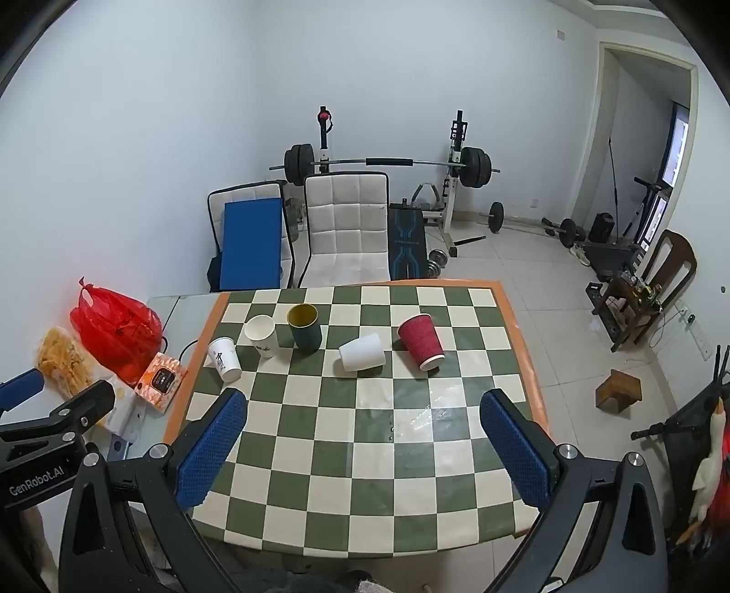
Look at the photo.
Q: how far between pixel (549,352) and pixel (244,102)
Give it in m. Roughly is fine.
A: 2.6
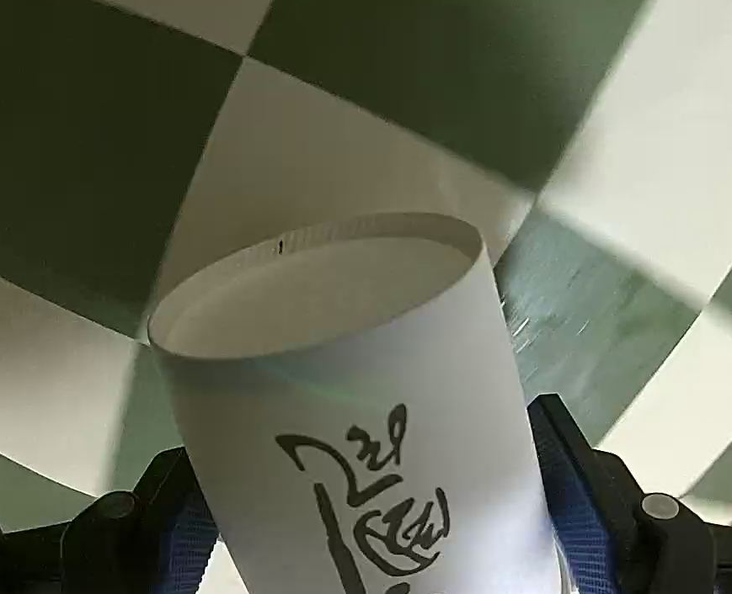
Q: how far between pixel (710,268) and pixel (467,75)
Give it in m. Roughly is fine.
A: 0.1
